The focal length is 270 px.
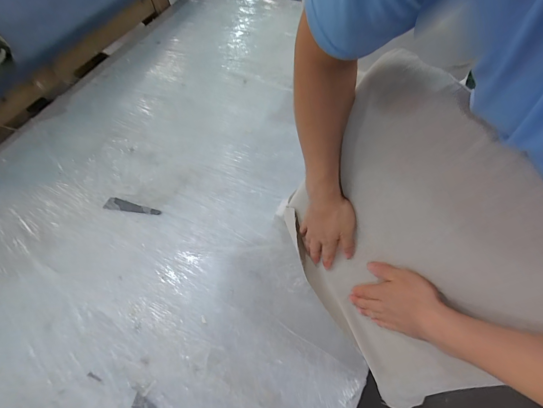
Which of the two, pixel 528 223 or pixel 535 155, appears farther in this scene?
pixel 528 223

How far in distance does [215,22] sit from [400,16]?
1.065 meters

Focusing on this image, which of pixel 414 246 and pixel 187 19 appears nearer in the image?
pixel 414 246

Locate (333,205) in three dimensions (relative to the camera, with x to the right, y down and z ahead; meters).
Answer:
(0.104, 0.003, 0.450)

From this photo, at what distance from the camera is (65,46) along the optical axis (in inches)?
38.86

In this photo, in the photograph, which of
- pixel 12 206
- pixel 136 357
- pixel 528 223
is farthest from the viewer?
pixel 12 206

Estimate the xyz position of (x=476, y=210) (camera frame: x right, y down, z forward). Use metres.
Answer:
(0.245, 0.008, 0.321)

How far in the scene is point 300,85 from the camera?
0.354 meters

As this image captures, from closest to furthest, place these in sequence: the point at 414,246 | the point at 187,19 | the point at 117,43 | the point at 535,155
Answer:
the point at 535,155
the point at 414,246
the point at 117,43
the point at 187,19

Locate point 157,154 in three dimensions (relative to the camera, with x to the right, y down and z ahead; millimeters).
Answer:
(-328, -142, 767)

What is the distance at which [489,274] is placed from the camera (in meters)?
0.324

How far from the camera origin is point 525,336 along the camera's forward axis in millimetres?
287

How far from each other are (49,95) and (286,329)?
3.569 feet

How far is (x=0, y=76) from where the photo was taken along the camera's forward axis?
2.651ft

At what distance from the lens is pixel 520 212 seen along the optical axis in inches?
11.48

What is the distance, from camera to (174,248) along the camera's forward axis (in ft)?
2.081

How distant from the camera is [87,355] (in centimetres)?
53.5

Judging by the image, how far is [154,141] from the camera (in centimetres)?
78.7

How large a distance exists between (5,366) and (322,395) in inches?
24.96

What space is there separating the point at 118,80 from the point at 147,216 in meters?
0.561

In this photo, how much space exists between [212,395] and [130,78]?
0.987 m

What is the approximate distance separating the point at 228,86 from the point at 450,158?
29.61 inches
